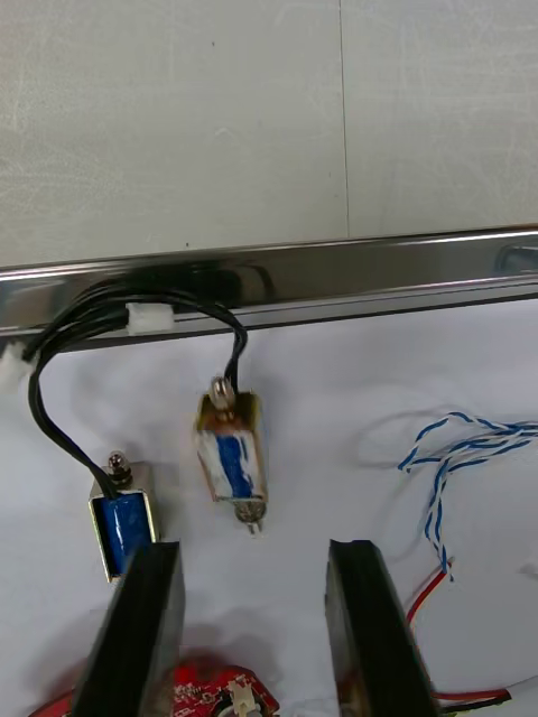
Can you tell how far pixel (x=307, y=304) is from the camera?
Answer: Approximately 9.7 centimetres.
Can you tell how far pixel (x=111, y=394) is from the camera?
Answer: Approximately 12.1 centimetres.
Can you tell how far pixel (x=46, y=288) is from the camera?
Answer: Approximately 8.4 centimetres.
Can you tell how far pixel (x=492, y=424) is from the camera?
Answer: Approximately 14.9 centimetres.
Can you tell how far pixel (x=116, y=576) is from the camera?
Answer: Approximately 12.4 centimetres.
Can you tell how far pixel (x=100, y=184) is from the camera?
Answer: Approximately 10.8 centimetres.
